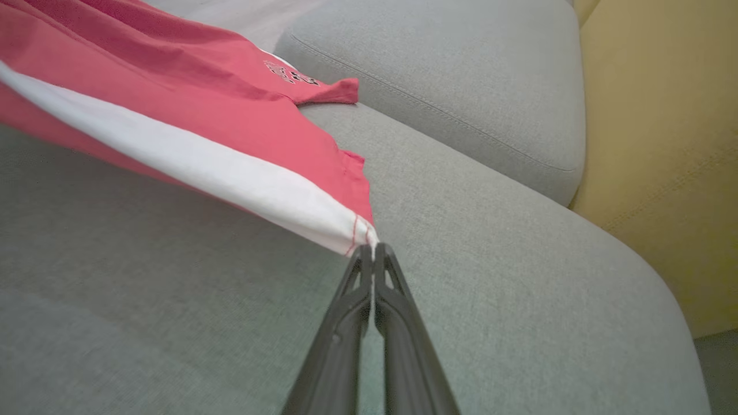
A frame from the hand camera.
Measured from the camera, the farther of the point at (x=127, y=219) and the point at (x=309, y=63) is the point at (x=309, y=63).
The real-world distance between the point at (x=168, y=230) and the point at (x=309, y=63) is approximately 37.9 centimeters.
Of the pair the point at (x=420, y=33) and the point at (x=460, y=390), the one farther out is the point at (x=420, y=33).
The estimated distance from the point at (x=127, y=219) to the point at (x=364, y=41) is 42.0 centimeters.
